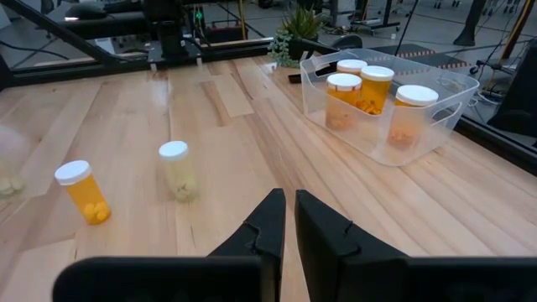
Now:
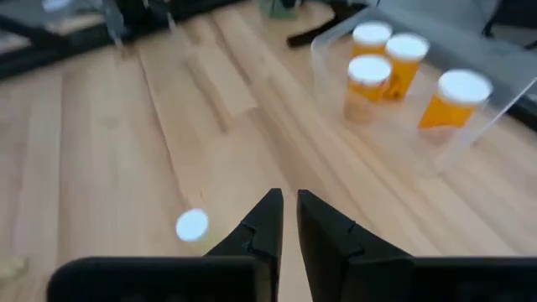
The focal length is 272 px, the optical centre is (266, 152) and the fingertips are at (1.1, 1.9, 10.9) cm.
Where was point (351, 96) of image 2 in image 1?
[329, 99]
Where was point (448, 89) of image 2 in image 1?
[405, 93]
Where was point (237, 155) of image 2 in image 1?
[227, 141]
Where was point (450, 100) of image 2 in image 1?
[405, 100]
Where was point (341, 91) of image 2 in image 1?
[324, 104]
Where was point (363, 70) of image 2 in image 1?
[339, 79]
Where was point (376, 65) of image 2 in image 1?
[350, 77]
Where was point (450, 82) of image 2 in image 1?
[407, 90]
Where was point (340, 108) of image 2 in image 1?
[323, 119]
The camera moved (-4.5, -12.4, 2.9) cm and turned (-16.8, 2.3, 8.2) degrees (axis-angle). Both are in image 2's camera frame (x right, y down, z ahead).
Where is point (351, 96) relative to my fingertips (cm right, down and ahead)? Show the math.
In image 1: (329, 99)
Lens distortion: small
With the camera's turn undone = (329, 99) rotated by (16.8, -2.3, -8.2) degrees = (309, 1)
Shift in y = 1 − 96 = -95 px
Pixels from centre = 1 − 152 = -151 px
Depth = (focal length × move down − pixels from centre × move ahead) / shift = (272 × (-12.4) − (-151) × 2.9) / (-95) = (-3372.8 − (-437.9)) / (-95) = -2934.9 / (-95) = 30.9 cm
Right of the camera = (x − centre x) × depth / focal length = (351 − 266) × 30.9 / 272 = 9.7 cm
Down from the camera = (y − centre y) × depth / focal length = (96 − 152) × 30.9 / 272 = -6.4 cm
From the fingertips = (right, down, depth) − fingertips = (9.7, -6.4, 30.9) − (1.1, 1.9, 10.9) = (8.6, -8.3, 20.0) cm
Would closing now pinch that exact spot? no
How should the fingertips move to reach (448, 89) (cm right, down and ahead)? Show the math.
In image 1: (405, 93)
Lens distortion: small
With the camera's turn undone = (405, 93) rotated by (16.8, -2.3, -8.2) degrees = (391, -18)
Shift in y = -18 − 89 = -107 px
Pixels from centre = -18 − 152 = -170 px
Depth = (focal length × move down − pixels from centre × move ahead) / shift = (272 × (-12.4) − (-170) × 2.9) / (-107) = (-3372.8 − (-493)) / (-107) = -2879.8 / (-107) = 26.9 cm
Right of the camera ≈ 18.2 cm
Down from the camera ≈ -6.3 cm
From the fingertips = (right, down, depth) − fingertips = (18.2, -6.3, 26.9) − (1.1, 1.9, 10.9) = (17.1, -8.2, 16.0) cm
Would closing now pinch that exact spot? no
